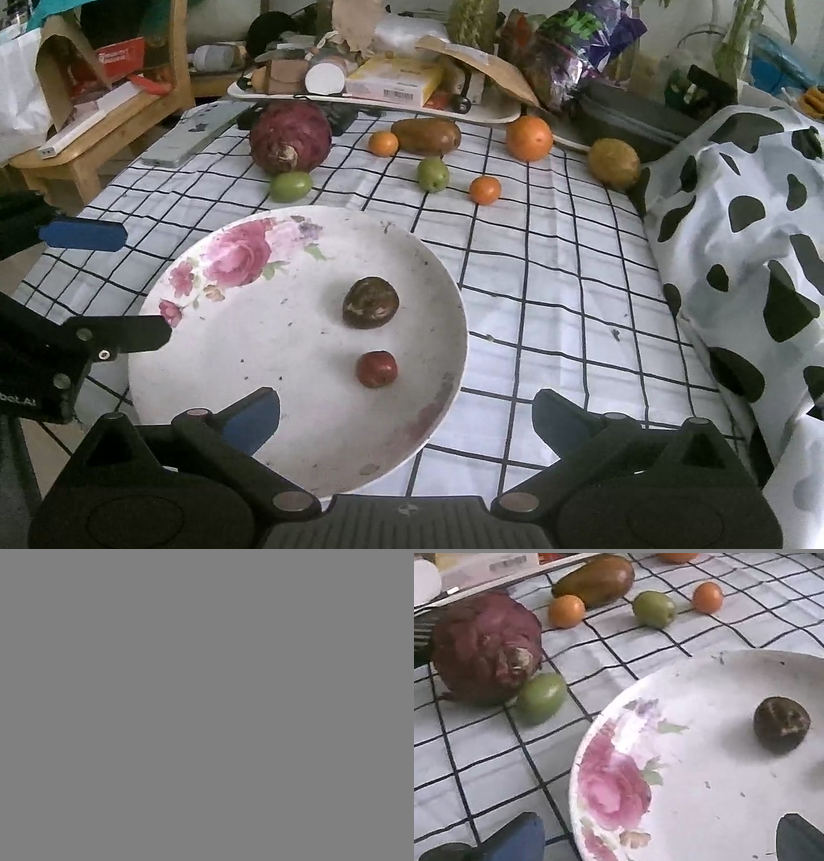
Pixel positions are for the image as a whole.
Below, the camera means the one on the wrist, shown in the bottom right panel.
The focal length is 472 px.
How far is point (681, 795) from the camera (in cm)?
24.8
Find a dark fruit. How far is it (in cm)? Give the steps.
Pixel: (782, 724)
Edges: (764, 748), (794, 700)
Size in pixels = √((794 − 764)² + (748 − 700)²) = 57 px
Physical size ≈ 3.3 cm
Depth = focal length × physical size / size in pixels = 472 × 3.3 / 57 = 27.3 cm
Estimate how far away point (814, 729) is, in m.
0.276
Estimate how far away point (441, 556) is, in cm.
45.4
